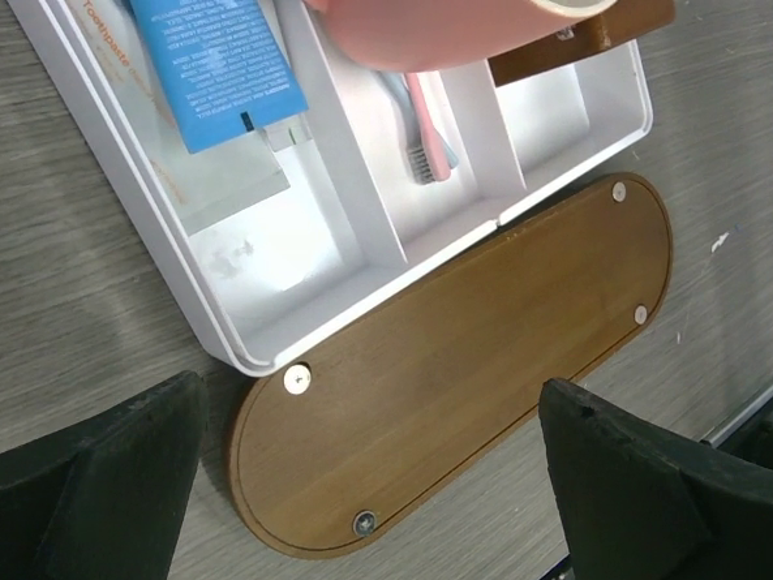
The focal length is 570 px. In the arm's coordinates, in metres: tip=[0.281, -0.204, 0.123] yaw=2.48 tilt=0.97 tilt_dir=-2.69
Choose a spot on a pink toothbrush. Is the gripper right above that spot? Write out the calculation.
Pink toothbrush: at (432, 155)
Going straight down, the gripper lands at: (274, 359)
Gap right in the picture ≈ 0.084 m
Gap up in the picture ≈ 0.089 m
Picture right, in the arm's axes = (cos(yaw), sin(yaw)) = (cos(2.48), sin(2.48)) = (-0.789, 0.614)
Picture up, in the arm's axes = (-sin(yaw), cos(yaw)) = (-0.614, -0.789)
Move = gap right × picture right + gap up × picture up = 0.084 × (-0.789, 0.614) + 0.089 × (-0.614, -0.789) = (-0.121, -0.019) m
Goal = tip + move = (0.281, -0.204) + (-0.121, -0.019) = (0.160, -0.223) m
Distance to move = √((-0.121)² + (-0.019)²) = 0.122 m
Lined up (within 0.02 m)? 0.122 ≥ 0.02, so no
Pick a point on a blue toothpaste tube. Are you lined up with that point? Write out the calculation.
Blue toothpaste tube: at (220, 65)
Going straight down, the gripper lands at: (274, 359)
Gap right in the picture ≈ -0.024 m
Gap up in the picture ≈ 0.097 m
Picture right, in the arm's axes = (cos(yaw), sin(yaw)) = (cos(2.48), sin(2.48)) = (-0.789, 0.614)
Picture up, in the arm's axes = (-sin(yaw), cos(yaw)) = (-0.614, -0.789)
Move = gap right × picture right + gap up × picture up = -0.024 × (-0.789, 0.614) + 0.097 × (-0.614, -0.789) = (-0.041, -0.091) m
Goal = tip + move = (0.281, -0.204) + (-0.041, -0.091) = (0.240, -0.295) m
Distance to move = √((-0.041)² + (-0.091)²) = 0.100 m
Lined up (within 0.02 m)? 0.100 ≥ 0.02, so no
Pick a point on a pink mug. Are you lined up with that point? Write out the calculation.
Pink mug: at (402, 35)
Going straight down, the gripper lands at: (274, 359)
Gap right in the picture ≈ 0.036 m
Gap up in the picture ≈ 0.114 m
Picture right, in the arm's axes = (cos(yaw), sin(yaw)) = (cos(2.48), sin(2.48)) = (-0.789, 0.614)
Picture up, in the arm's axes = (-sin(yaw), cos(yaw)) = (-0.614, -0.789)
Move = gap right × picture right + gap up × picture up = 0.036 × (-0.789, 0.614) + 0.114 × (-0.614, -0.789) = (-0.098, -0.068) m
Goal = tip + move = (0.281, -0.204) + (-0.098, -0.068) = (0.183, -0.272) m
Distance to move = √((-0.098)² + (-0.068)²) = 0.119 m
Lined up (within 0.02 m)? 0.119 ≥ 0.02, so no
